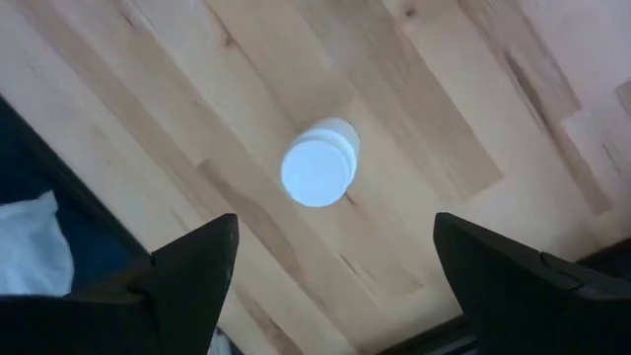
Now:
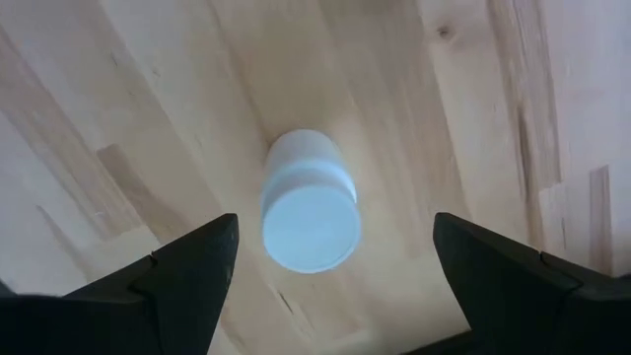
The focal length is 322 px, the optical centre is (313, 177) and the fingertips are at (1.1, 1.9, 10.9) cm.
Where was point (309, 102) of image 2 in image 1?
[322, 97]
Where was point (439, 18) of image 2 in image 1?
[403, 4]
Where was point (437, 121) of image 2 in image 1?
[429, 84]
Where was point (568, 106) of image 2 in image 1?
[557, 34]
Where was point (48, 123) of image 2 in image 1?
[169, 154]
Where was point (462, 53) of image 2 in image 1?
[433, 23]
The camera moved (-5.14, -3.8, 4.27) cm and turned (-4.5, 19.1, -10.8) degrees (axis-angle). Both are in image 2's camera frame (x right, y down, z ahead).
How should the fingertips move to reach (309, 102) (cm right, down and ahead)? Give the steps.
Same point in image 1: (322, 97)
Lens distortion: small
Corrected for the turn = (322, 97) rotated by (4.5, -19.1, 10.8) degrees = (230, 58)
Parallax in x = 230 − 309 = -79 px
Pixels from centre = 230 − 313 = -83 px
Depth = (focal length × move right − pixels from centre × move ahead) ÷ parallax = (322 × (-5.14) − (-83) × 4.27) ÷ (-79) = (-1655.08 − (-354.41)) ÷ (-79) = -1300.67 ÷ (-79) = 16.5 cm
Right of the camera = (x − centre x) × depth ÷ focal length = (309 − 313) × 16.5 ÷ 322 = -0.2 cm
Down from the camera = (y − centre y) × depth ÷ focal length = (102 − 177) × 16.5 ÷ 322 = -3.8 cm
From the fingertips = (right, down, depth) − fingertips = (-0.2, -3.8, 16.5) − (1.1, 1.9, 10.9) = (-1.3, -5.7, 5.6) cm
Would closing now pinch that exact spot? no
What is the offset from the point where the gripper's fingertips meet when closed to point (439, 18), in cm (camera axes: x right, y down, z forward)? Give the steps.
Same point in image 1: (403, 4)
Lens distortion: small
Corrected for the turn = (403, 4) rotated by (4.5, -19.1, 10.8) degrees = (328, -10)
Parallax in x = 328 − 439 = -111 px
Pixels from centre = 328 − 313 = 15 px
Depth = (focal length × move right − pixels from centre × move ahead) ÷ parallax = (322 × (-5.14) − 15 × 4.27) ÷ (-111) = (-1655.08 − 64.05) ÷ (-111) = -1719.13 ÷ (-111) = 15.5 cm
Right of the camera = (x − centre x) × depth ÷ focal length = (439 − 313) × 15.5 ÷ 322 = 6.1 cm
Down from the camera = (y − centre y) × depth ÷ focal length = (18 − 177) × 15.5 ÷ 322 = -7.7 cm
From the fingertips = (right, down, depth) − fingertips = (6.1, -7.7, 15.5) − (1.1, 1.9, 10.9) = (5.0, -9.6, 4.6) cm
Would closing now pinch that exact spot? no
